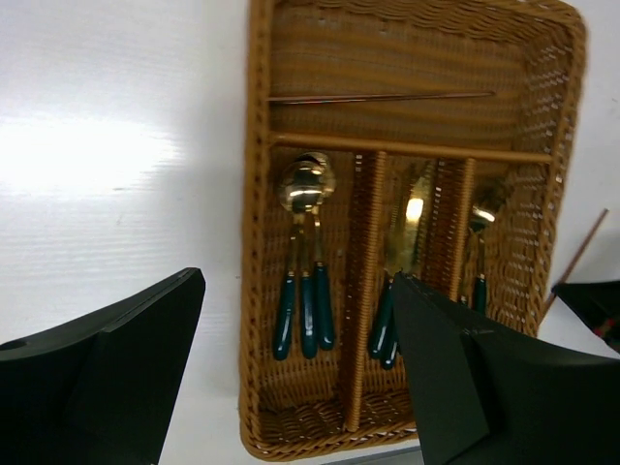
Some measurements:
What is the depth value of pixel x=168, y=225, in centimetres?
31.8 cm.
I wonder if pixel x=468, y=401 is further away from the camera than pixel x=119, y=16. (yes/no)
No.
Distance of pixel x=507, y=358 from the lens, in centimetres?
6.5 cm.
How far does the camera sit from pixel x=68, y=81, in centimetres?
27.7 cm.
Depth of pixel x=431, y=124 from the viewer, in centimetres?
36.2 cm.
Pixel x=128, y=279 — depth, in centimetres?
31.7 cm.
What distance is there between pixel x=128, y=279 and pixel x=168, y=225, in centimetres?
5.6 cm.
